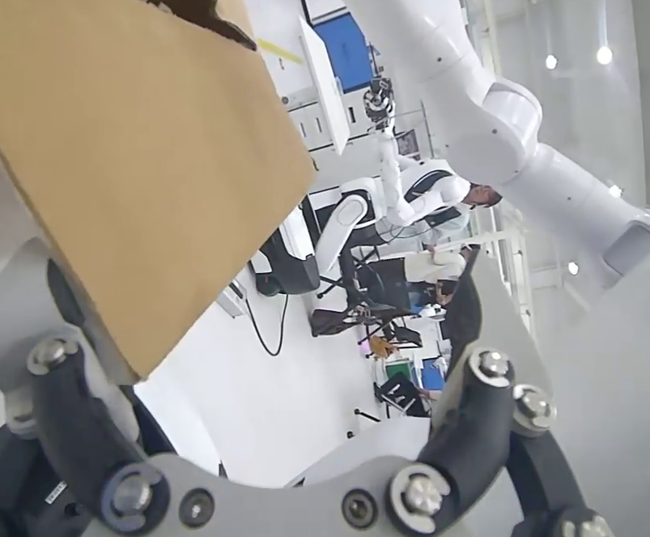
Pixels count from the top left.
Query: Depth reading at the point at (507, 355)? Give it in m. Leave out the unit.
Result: 0.09
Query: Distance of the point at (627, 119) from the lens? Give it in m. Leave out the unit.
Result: 5.07
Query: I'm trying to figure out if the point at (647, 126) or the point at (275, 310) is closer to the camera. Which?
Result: point at (275, 310)
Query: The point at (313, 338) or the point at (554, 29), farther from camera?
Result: point at (554, 29)
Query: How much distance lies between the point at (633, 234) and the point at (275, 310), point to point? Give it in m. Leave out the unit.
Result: 2.06
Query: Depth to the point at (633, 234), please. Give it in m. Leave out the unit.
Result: 0.48
